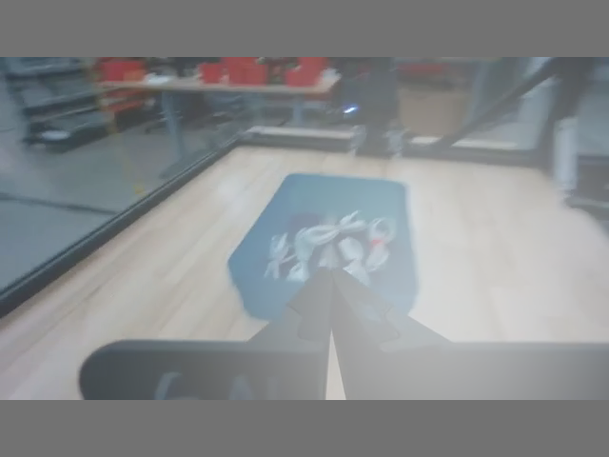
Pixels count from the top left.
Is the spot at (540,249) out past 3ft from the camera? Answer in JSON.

{"answer": false}

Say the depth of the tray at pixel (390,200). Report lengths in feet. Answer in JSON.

{"answer_ft": 1.5}

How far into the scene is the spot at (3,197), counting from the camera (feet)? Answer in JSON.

{"answer_ft": 8.7}

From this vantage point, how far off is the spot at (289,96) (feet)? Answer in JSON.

{"answer_ft": 7.8}

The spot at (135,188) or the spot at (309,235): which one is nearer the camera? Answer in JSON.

{"answer": "spot at (309,235)"}

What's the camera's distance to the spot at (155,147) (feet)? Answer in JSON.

{"answer_ft": 12.1}

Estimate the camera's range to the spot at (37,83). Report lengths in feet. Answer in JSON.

{"answer_ft": 10.9}

